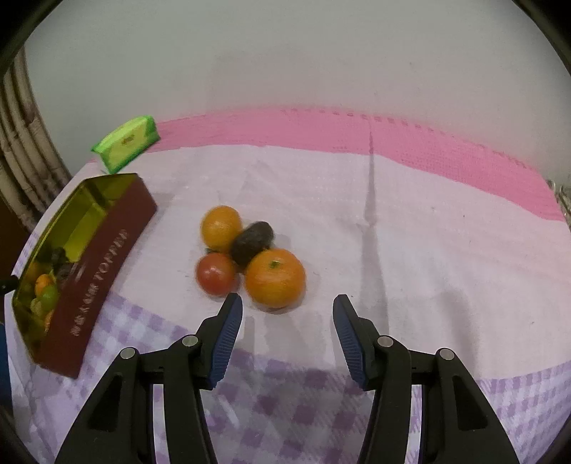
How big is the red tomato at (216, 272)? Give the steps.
Physical span ≈ 3.2 cm
Edge pixels: (216, 252), (216, 297)
Span in pixels = 297 - 252 = 45 px
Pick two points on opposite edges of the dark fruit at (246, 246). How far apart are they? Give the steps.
Physical span ≈ 3.7 cm
Edge pixels: (232, 259), (270, 226)
Span in pixels = sqrt((270 - 232)^2 + (259 - 226)^2) = 50 px
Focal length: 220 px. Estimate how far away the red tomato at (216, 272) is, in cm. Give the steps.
Distance = focal length * physical span / span in pixels = 220 * 3.2 / 45 = 15.6 cm
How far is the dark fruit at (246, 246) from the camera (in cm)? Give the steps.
Distance = focal length * physical span / span in pixels = 220 * 3.7 / 50 = 16.3 cm
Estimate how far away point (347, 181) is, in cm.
22.6
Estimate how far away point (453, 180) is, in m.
0.225
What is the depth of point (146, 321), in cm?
14.6
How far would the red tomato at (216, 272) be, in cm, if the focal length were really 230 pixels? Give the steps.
Distance = focal length * physical span / span in pixels = 230 * 3.2 / 45 = 16.4 cm
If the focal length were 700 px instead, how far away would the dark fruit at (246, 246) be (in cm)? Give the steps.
Distance = focal length * physical span / span in pixels = 700 * 3.7 / 50 = 51.8 cm
